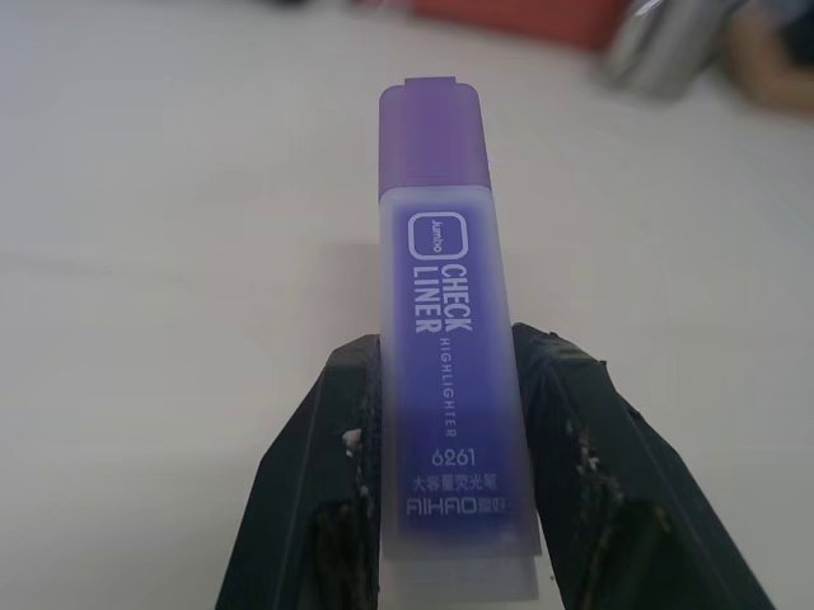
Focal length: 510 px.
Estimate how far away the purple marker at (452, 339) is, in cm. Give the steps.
True size ≈ 2.3 cm
Edge pixels: (381, 340), (511, 339)
Size in pixels = √((511 - 381)² + (340 - 339)²) = 130 px
Distance from the camera = focal length · true size / size in pixels = 510 · 2.3 / 130 = 9.0 cm
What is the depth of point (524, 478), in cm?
7.9
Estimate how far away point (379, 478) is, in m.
0.077
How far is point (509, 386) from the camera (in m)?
0.084
